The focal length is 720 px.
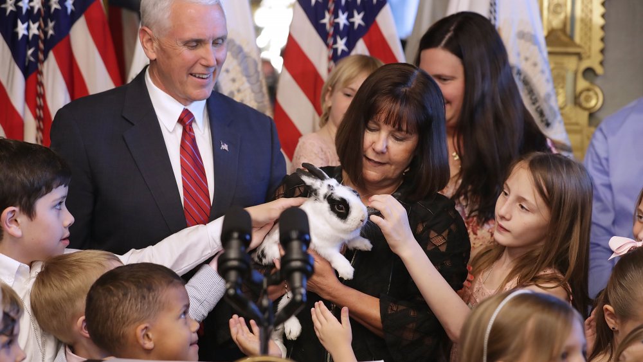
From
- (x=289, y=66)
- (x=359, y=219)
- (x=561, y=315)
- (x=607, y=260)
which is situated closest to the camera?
(x=561, y=315)

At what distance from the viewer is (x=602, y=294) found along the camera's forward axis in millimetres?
2264

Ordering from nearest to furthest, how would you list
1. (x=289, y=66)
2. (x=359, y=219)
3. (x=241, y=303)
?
(x=241, y=303)
(x=359, y=219)
(x=289, y=66)

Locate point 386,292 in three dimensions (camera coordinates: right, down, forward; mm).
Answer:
(205, 352, 2266)

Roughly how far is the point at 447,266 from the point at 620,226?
113 centimetres

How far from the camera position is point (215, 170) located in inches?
100

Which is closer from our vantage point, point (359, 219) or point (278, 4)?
point (359, 219)

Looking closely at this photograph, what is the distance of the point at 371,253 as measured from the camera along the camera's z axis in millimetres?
2320

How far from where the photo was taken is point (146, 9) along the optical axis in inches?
102

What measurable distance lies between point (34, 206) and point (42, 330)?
374mm

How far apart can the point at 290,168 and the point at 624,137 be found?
5.28 feet

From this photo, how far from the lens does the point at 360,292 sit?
2.21 m

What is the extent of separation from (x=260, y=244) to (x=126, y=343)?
572 mm

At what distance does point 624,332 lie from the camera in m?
2.07

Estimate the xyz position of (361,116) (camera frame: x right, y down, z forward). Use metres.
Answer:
(0.13, -0.21, 2.32)

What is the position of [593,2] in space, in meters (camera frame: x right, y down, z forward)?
(1.51, -0.99, 4.01)

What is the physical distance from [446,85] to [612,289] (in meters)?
1.22

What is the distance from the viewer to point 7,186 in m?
2.17

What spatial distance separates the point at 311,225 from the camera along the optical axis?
2207 mm

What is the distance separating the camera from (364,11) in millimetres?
3848

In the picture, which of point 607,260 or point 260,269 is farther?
point 607,260

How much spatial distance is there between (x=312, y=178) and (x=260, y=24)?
211 centimetres

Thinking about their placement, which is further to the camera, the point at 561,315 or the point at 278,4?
the point at 278,4
